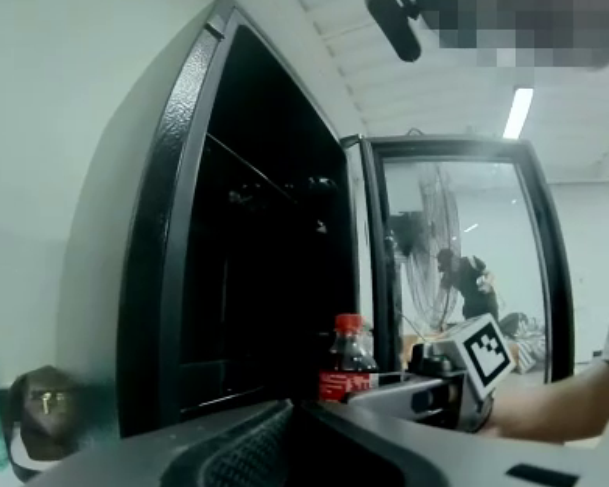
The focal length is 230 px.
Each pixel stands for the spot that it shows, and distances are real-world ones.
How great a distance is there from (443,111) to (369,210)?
296.8 centimetres

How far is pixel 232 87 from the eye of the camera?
11.59 inches

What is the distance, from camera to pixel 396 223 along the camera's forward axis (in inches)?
17.34

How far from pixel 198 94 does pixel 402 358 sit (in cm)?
43.8

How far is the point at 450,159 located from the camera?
0.446m

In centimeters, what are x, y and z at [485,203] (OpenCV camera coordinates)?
(37.3, -9.5, 42.9)

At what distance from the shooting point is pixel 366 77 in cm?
217.8

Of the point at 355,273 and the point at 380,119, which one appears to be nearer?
the point at 355,273

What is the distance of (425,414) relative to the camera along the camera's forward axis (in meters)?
0.165

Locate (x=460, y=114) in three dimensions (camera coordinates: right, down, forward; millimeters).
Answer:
(1855, -1605, 2452)

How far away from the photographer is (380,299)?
0.365m

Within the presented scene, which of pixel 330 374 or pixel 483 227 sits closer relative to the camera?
pixel 330 374

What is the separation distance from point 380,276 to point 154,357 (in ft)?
1.145

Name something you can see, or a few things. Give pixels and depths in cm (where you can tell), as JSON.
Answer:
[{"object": "fridge", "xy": [259, 259]}, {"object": "bottle", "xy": [346, 358], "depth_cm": 21.1}]

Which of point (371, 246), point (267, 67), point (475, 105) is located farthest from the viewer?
point (475, 105)

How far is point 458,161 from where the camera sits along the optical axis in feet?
1.451

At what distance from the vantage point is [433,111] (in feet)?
8.164

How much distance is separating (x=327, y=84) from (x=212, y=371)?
2.418 meters
